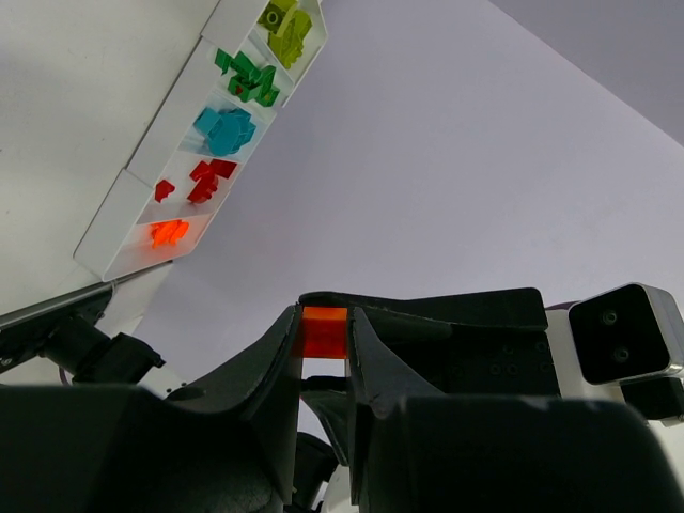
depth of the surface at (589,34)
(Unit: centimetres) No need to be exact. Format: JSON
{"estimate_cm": 62}
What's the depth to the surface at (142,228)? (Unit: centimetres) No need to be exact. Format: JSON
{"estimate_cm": 60}
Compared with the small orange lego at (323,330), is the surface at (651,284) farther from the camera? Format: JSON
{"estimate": true}
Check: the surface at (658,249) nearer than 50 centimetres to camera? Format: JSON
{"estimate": false}
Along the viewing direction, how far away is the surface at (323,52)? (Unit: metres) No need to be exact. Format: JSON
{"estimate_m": 0.73}
